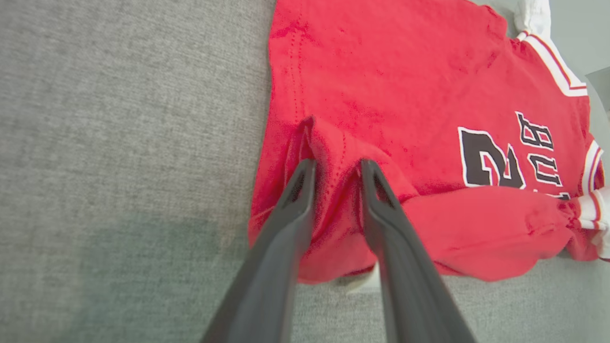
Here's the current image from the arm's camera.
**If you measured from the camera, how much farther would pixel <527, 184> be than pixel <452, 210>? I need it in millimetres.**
76 mm.

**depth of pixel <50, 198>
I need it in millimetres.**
95 mm.

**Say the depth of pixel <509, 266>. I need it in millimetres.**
180 mm.

